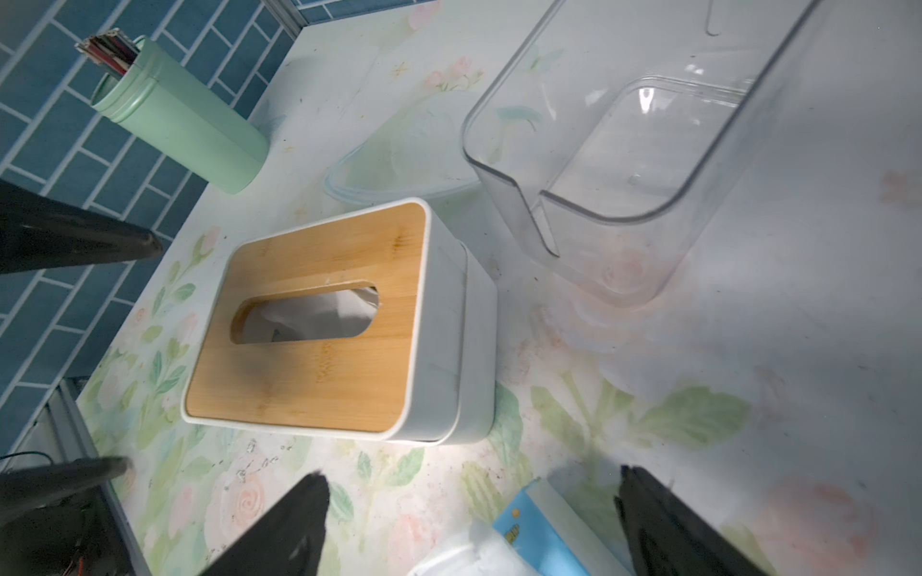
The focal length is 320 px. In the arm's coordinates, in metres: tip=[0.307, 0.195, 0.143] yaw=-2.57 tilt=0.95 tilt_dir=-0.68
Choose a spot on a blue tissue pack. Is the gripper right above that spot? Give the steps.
Blue tissue pack: at (540, 541)
Where the gripper would land: (549, 468)
Error right in the image ≈ 0.005 m (measured in the arm's xy plane; from this camera angle, the point appears left of the landing spot)
Error up in the image ≈ -0.025 m
Image right, in the arm's axes = (cos(yaw), sin(yaw)) = (cos(-2.57), sin(-2.57)) = (-0.841, -0.541)
Image up, in the arm's axes = (-sin(yaw), cos(yaw)) = (0.541, -0.841)
Move = error right × image right + error up × image up = 0.005 × (-0.841, -0.541) + (-0.025) × (0.541, -0.841) = (-0.018, 0.018) m
Target = tip + move = (0.307, 0.195) + (-0.018, 0.018) = (0.289, 0.213) m
Length of the move = √((-0.018)² + 0.018²) = 0.025 m
Lined up (within 0.02 m)? 0.025 ≥ 0.02, so no
